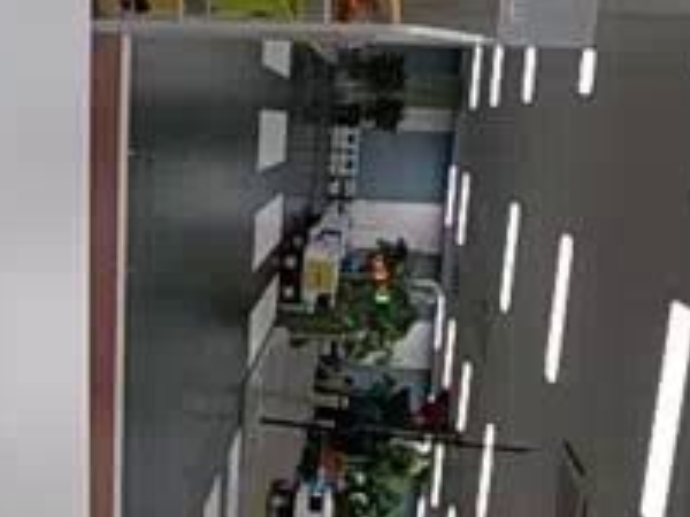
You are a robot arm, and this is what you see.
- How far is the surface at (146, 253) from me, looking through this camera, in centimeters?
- The depth is 337.0 cm.
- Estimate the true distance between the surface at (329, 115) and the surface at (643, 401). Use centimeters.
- My estimate is 422.1 cm.
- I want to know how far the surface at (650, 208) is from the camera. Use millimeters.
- That's 4688 mm.
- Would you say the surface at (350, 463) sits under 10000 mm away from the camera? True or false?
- true
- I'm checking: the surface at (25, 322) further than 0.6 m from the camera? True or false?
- false
